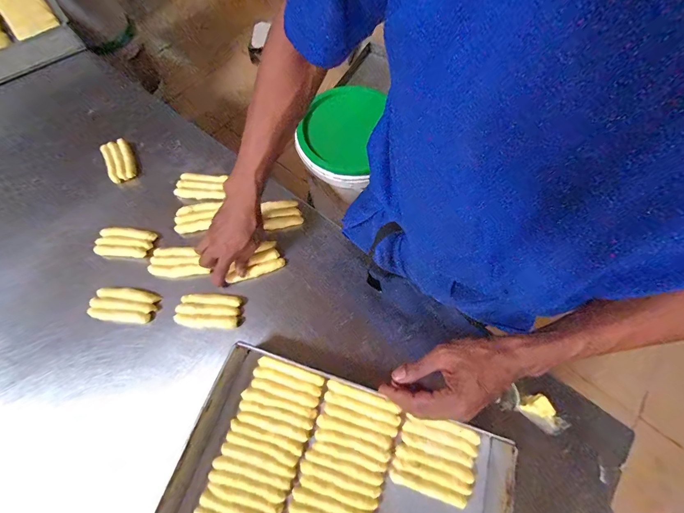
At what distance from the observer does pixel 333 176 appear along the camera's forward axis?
2.683ft

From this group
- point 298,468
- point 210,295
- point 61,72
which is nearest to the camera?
point 298,468

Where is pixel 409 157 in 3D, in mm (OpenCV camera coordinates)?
(84, -123, 384)

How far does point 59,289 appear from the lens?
54.3 cm

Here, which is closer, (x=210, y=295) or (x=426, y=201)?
(x=426, y=201)

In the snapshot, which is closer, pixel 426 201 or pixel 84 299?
pixel 426 201

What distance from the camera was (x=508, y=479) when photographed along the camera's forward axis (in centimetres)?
39.8

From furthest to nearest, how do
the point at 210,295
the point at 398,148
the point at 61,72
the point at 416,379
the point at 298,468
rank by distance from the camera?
the point at 61,72 > the point at 210,295 > the point at 298,468 > the point at 398,148 > the point at 416,379

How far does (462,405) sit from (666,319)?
21.3 centimetres

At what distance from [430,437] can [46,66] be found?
1.17 m

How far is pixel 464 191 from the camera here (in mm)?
365

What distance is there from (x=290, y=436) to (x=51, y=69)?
1.03 metres

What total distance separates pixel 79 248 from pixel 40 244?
0.220ft

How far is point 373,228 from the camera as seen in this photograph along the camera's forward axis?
0.43 meters

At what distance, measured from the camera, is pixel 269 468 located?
0.43 metres

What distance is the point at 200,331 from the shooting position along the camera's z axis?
1.711 ft

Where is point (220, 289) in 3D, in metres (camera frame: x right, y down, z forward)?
(-0.213, 0.057, 0.540)

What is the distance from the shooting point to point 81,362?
1.642 ft

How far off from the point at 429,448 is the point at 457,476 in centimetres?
4.7

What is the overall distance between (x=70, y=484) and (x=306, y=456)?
36.7 centimetres

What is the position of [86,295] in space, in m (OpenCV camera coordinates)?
(-0.448, 0.069, 0.538)

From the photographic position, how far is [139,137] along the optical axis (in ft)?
2.21

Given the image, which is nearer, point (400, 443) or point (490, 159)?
point (490, 159)
